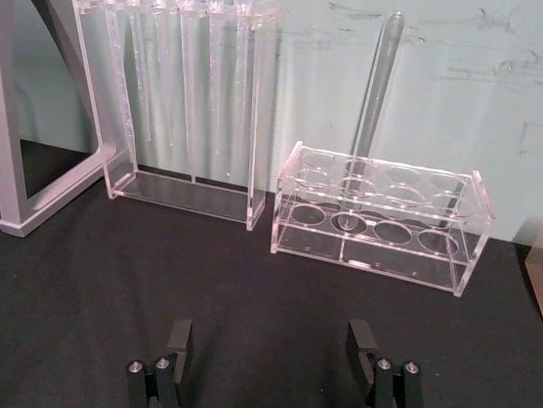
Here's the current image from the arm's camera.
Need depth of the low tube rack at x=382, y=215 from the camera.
Looks like 37.2 cm.
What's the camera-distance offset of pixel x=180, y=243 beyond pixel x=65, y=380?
11.2 cm.
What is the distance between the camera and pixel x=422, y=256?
I'd estimate 33.4 cm.
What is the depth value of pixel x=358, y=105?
It's about 34.5 cm away.
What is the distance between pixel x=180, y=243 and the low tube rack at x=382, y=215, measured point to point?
19.1 cm
